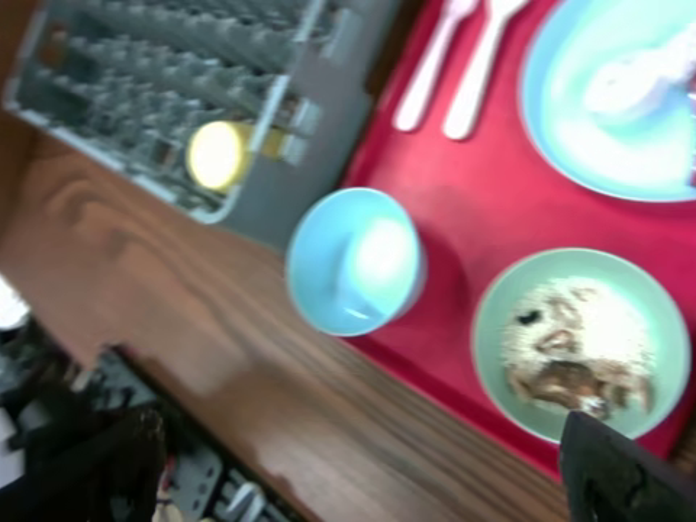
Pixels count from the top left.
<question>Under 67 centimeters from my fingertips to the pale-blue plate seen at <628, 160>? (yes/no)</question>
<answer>yes</answer>
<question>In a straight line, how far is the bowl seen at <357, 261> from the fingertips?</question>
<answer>32.5 centimeters</answer>
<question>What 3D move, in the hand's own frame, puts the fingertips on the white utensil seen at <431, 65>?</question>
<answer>right: 5.9 centimeters; up: 5.5 centimeters; forward: 37.2 centimeters</answer>
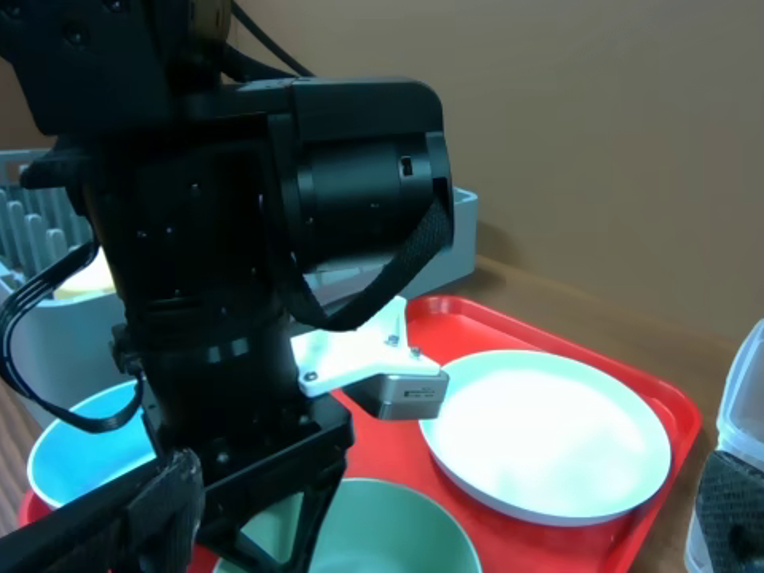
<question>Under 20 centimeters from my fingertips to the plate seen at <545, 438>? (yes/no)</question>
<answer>no</answer>
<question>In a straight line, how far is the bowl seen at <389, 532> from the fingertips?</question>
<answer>21.1 centimeters</answer>
